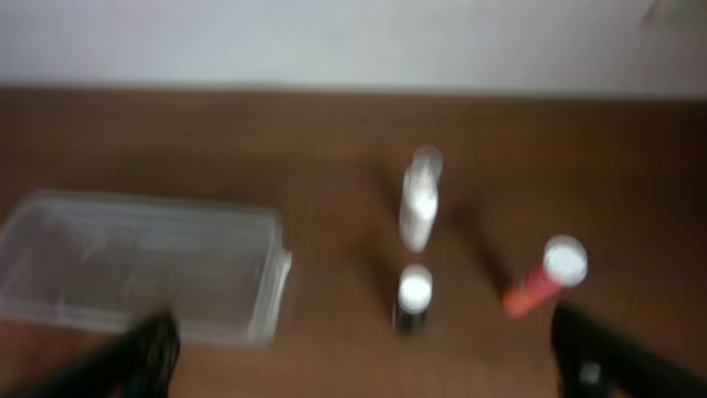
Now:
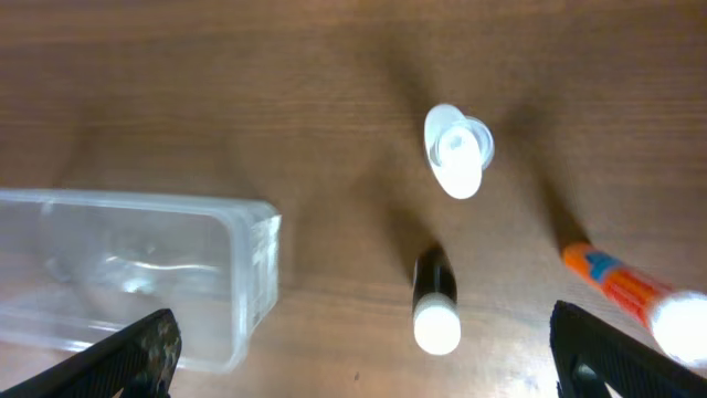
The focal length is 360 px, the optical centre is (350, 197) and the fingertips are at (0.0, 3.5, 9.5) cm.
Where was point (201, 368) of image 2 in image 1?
[216, 341]
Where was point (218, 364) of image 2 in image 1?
[235, 334]
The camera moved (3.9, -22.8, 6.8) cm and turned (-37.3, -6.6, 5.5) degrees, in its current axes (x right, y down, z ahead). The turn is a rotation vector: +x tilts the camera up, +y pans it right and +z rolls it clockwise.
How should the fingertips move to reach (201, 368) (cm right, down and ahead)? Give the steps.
Match in image 1: (216, 341)
Lens distortion: small
Corrected for the turn = (216, 341) rotated by (37.3, 6.6, -5.5) degrees = (270, 106)
Shift in y = 106 − 368 = -262 px
Pixels from centre = 106 − 197 = -91 px
Depth = (focal length × move down − pixels from centre × move ahead) ÷ shift = (360 × (-22.8) − (-91) × 6.8) ÷ (-262) = (-8208 − (-618.8)) ÷ (-262) = -7589.2 ÷ (-262) = 29.0 cm
Right of the camera ≈ -12.1 cm
Down from the camera ≈ 13.9 cm
Offset = (right, down, depth) − fingertips = (-12.1, 13.9, 29.0) − (0.0, 3.5, 9.5) = (-12.1, 10.4, 19.5) cm
Between the fingers? no
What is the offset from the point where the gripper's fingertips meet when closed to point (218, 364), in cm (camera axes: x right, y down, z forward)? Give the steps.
Match in image 1: (235, 334)
Lens distortion: small
Corrected for the turn = (235, 334) rotated by (37.3, 6.6, -5.5) degrees = (285, 98)
Shift in y = 98 − 364 = -266 px
Pixels from centre = 98 − 197 = -99 px
Depth = (focal length × move down − pixels from centre × move ahead) ÷ shift = (360 × (-22.8) − (-99) × 6.8) ÷ (-266) = (-8208 − (-673.2)) ÷ (-266) = -7534.8 ÷ (-266) = 28.3 cm
Right of the camera = (x − centre x) × depth ÷ focal length = (218 − 350) × 28.3 ÷ 360 = -10.4 cm
Down from the camera = (y − centre y) × depth ÷ focal length = (364 − 197) × 28.3 ÷ 360 = 13.1 cm
Offset = (right, down, depth) − fingertips = (-10.4, 13.1, 28.3) − (0.0, 3.5, 9.5) = (-10.4, 9.6, 18.8) cm
Between the fingers? no
